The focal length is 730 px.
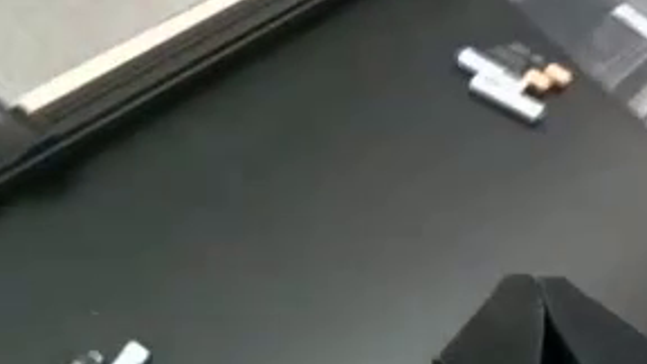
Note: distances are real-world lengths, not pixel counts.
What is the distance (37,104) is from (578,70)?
0.931 feet

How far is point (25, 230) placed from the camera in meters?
0.366

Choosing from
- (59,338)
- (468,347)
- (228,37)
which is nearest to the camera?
(468,347)

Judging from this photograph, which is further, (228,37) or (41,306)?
(228,37)

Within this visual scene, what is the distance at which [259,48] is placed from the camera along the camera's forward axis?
41.3 cm

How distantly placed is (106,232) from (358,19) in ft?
0.584

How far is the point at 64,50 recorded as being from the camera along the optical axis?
147.4cm

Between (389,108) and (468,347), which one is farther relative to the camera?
(389,108)

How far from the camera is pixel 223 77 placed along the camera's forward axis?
0.406 metres

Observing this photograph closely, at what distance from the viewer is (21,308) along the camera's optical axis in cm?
34.7

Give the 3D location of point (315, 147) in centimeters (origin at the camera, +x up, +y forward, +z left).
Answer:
(1.8, 38.2, 0.2)

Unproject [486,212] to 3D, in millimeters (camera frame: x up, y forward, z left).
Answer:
(-15, 360, -83)

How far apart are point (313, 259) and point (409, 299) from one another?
5.0cm

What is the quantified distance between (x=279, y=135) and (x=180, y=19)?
87 mm

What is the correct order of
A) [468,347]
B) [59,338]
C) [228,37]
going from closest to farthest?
1. [468,347]
2. [59,338]
3. [228,37]

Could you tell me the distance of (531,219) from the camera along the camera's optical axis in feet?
1.173

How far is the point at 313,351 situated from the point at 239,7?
0.191 meters

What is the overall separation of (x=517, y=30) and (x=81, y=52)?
3.929ft

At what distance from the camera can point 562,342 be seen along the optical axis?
0.256 ft

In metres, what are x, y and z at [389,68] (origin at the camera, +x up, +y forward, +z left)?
(0.063, 0.406, -0.038)

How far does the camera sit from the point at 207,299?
1.131ft

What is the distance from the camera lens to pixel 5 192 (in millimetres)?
376
